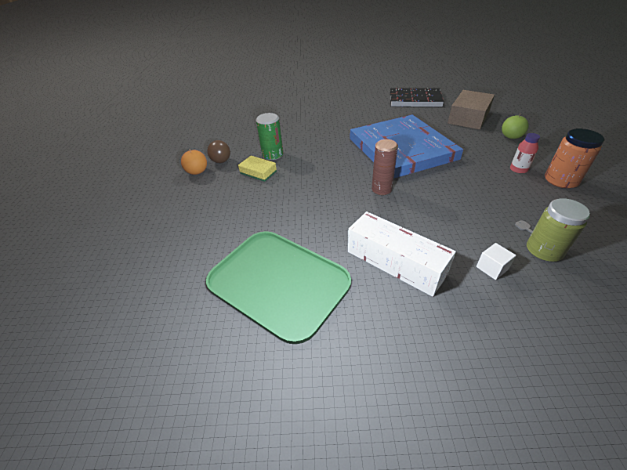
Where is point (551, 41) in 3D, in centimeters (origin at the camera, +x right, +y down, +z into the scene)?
(120.9, -98.2, 170.6)

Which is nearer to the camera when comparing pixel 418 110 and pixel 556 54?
pixel 418 110

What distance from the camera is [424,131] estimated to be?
1.03 meters

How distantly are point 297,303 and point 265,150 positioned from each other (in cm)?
53.5

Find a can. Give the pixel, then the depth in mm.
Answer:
(384, 166), 802 mm

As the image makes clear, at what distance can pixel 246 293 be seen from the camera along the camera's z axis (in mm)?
659

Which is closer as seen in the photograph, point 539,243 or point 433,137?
point 539,243

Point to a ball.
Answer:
[219,151]

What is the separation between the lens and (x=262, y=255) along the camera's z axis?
0.73 meters

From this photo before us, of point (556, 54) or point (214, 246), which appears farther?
point (556, 54)

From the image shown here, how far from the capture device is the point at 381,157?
78.9 cm

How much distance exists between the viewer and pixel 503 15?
214.7cm

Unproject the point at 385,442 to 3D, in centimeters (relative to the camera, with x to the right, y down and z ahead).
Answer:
(10.1, 28.9, 46.6)

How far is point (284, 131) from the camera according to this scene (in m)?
1.15

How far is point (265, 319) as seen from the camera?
2.016 feet

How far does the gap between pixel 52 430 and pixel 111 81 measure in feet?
5.30

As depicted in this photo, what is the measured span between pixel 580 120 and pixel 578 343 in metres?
0.89

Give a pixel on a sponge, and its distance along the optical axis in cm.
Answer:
(257, 168), 93.3 cm

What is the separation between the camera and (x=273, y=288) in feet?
2.18

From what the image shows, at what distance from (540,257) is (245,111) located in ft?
3.51

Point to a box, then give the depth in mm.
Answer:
(411,142), 984 mm
